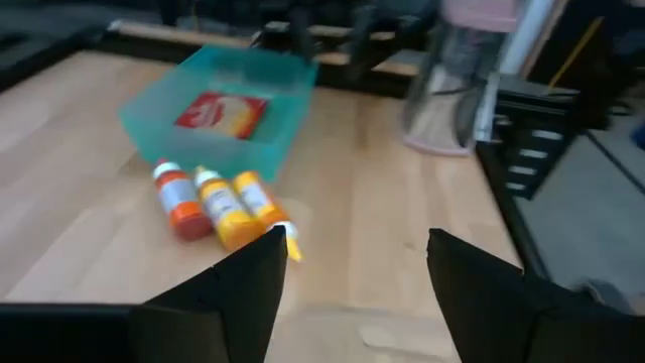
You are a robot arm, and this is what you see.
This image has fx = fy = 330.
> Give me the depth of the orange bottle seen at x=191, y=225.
321mm.
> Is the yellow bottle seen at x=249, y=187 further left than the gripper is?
Yes.
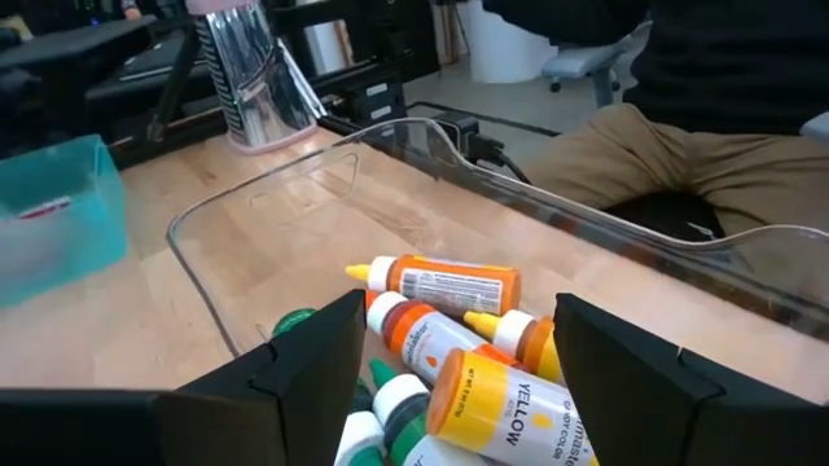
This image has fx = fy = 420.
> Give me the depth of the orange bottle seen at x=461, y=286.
262mm.
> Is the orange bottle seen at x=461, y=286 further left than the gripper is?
No.
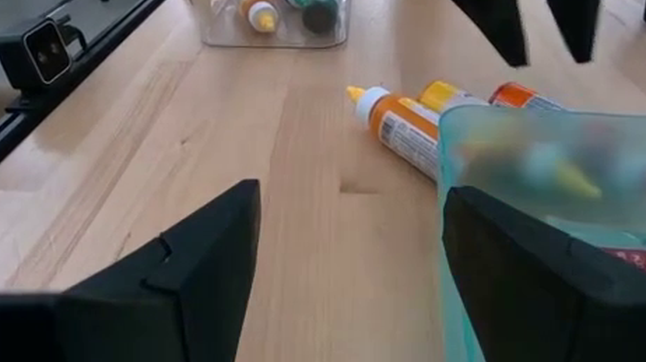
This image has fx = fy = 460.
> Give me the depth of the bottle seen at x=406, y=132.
282mm.
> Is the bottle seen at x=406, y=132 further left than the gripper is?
No.
